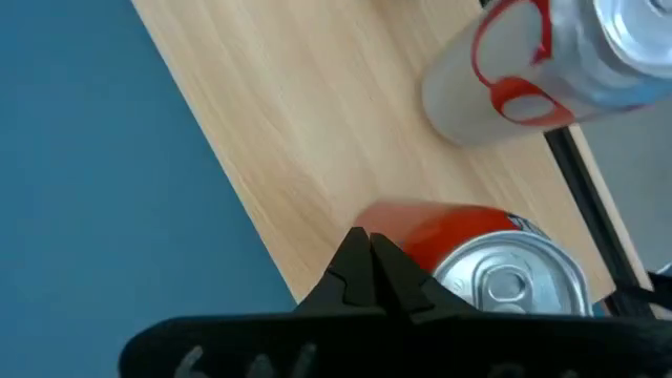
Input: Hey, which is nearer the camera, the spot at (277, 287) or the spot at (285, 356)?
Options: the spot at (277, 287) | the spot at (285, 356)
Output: the spot at (285, 356)
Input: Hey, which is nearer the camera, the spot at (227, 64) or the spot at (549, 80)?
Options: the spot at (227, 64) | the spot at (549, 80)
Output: the spot at (549, 80)
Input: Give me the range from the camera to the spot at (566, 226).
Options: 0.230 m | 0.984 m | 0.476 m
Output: 0.230 m
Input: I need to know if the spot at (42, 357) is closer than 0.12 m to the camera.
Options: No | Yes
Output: No
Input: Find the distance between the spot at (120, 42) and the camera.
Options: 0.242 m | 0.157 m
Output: 0.242 m
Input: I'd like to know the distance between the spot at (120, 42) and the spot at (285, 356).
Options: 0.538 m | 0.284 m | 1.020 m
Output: 0.284 m
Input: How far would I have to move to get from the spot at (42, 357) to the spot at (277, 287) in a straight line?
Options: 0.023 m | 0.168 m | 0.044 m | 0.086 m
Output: 0.168 m
